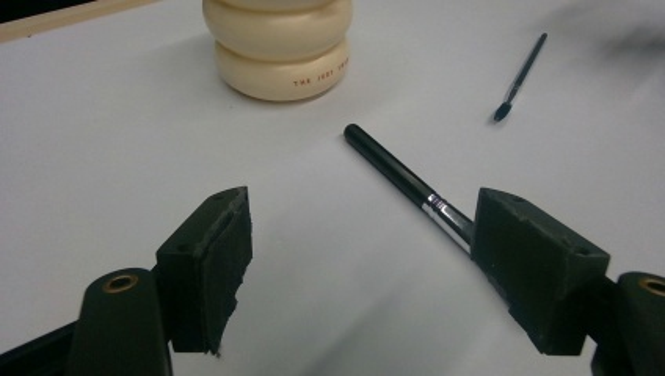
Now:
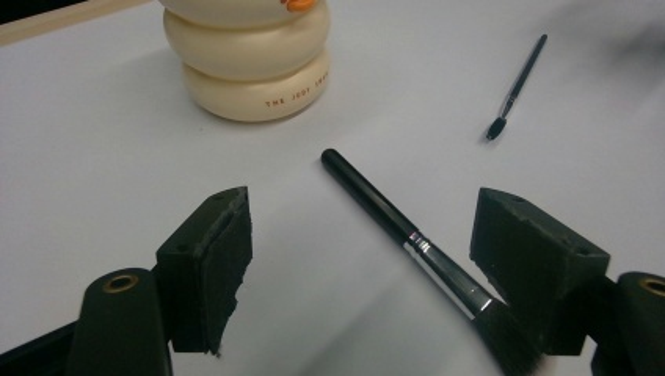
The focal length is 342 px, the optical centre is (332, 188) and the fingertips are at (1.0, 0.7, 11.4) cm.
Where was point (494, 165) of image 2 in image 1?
[502, 144]
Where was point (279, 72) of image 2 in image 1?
[306, 54]
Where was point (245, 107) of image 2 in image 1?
[274, 85]
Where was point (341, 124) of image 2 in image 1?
[361, 105]
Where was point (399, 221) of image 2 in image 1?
[417, 184]
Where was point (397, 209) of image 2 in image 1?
[414, 174]
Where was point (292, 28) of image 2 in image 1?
[321, 13]
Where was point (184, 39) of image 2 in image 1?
[220, 20]
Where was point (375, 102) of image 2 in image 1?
[392, 87]
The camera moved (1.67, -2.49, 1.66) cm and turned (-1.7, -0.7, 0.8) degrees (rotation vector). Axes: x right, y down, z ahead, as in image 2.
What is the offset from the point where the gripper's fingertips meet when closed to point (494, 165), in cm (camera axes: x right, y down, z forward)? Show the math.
Same point in image 1: (502, 144)
Lens distortion: small
With the camera's turn undone = (502, 144) rotated by (1.7, 0.7, -0.8) degrees = (507, 131)
Parallax in y = 131 - 165 = -34 px
Pixels from centre = 131 - 188 = -57 px
Depth = (focal length * move down - pixels from centre * move ahead) / parallax = (342 * (-2.49) - (-57) * 1.66) / (-34) = (-851.58 - (-94.62)) / (-34) = -756.96 / (-34) = 22.3 cm
Right of the camera = (x - centre x) * depth / focal length = (494 - 332) * 22.3 / 342 = 10.6 cm
Down from the camera = (y - centre y) * depth / focal length = (165 - 188) * 22.3 / 342 = -1.5 cm
Offset = (right, down, depth) - fingertips = (10.6, -1.5, 22.3) - (1.0, 0.7, 11.4) = (9.6, -2.2, 10.9) cm
Between the fingers? no
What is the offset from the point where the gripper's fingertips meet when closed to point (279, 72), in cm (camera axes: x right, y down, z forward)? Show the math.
Same point in image 1: (306, 54)
Lens distortion: small
With the camera's turn undone = (306, 54) rotated by (1.7, 0.7, -0.8) degrees = (308, 43)
Parallax in x = 308 - 279 = 29 px
Pixels from centre = 308 - 332 = -24 px
Depth = (focal length * move right - pixels from centre * move ahead) / parallax = (342 * 1.67 - (-24) * 1.66) / 29 = (571.14 - (-39.84)) / 29 = 610.98 / 29 = 21.1 cm
Right of the camera = (x - centre x) * depth / focal length = (279 - 332) * 21.1 / 342 = -3.3 cm
Down from the camera = (y - centre y) * depth / focal length = (72 - 188) * 21.1 / 342 = -7.2 cm
Offset = (right, down, depth) - fingertips = (-3.3, -7.2, 21.1) - (1.0, 0.7, 11.4) = (-4.3, -7.9, 9.7) cm
Between the fingers? no
